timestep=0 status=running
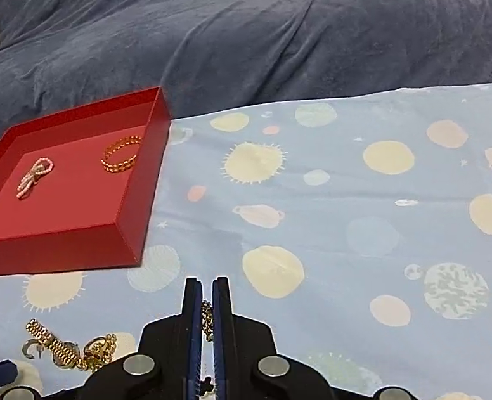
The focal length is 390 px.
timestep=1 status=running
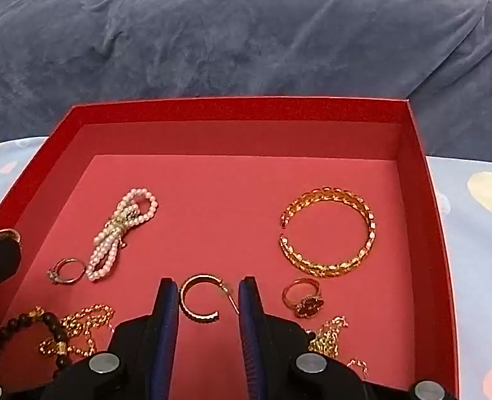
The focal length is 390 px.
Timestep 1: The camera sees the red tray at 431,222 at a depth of 6.6 inches.
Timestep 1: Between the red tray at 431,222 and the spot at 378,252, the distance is 1.8 inches.
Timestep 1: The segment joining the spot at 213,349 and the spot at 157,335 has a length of 4.1 inches.
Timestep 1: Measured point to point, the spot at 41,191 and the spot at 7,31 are 28.3 inches apart.
